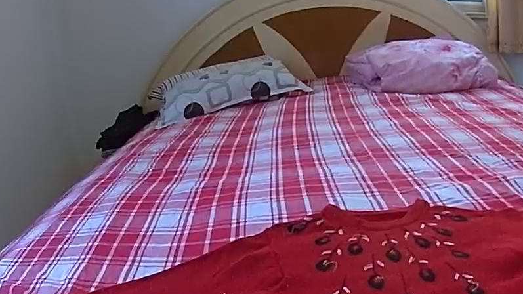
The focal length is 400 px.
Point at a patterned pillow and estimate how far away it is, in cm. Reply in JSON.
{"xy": [228, 88], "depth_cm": 149.8}
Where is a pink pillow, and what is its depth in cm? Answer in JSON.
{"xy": [424, 65], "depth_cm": 149.0}
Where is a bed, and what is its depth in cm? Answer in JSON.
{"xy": [392, 167], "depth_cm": 82.8}
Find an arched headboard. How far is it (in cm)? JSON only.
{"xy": [326, 9], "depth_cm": 180.4}
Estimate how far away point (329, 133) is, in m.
1.083
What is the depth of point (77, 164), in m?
2.039
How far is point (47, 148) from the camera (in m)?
1.734
